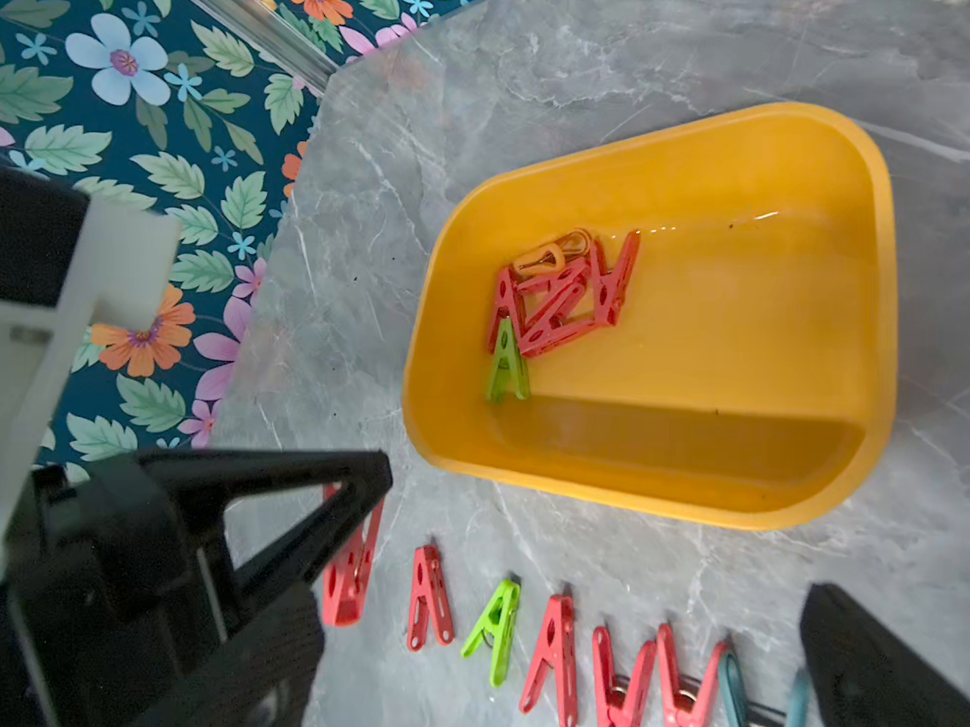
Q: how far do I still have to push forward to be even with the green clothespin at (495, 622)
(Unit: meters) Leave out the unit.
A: 0.12
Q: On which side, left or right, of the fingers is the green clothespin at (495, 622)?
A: left
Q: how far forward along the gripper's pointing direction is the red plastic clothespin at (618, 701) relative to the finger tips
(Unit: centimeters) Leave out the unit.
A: 7
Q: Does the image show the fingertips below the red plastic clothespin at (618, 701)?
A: no
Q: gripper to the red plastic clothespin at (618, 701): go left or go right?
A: right
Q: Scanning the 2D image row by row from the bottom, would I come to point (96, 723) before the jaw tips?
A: yes
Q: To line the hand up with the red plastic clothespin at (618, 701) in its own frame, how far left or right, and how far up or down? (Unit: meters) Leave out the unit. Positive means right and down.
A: 0.03, 0.16
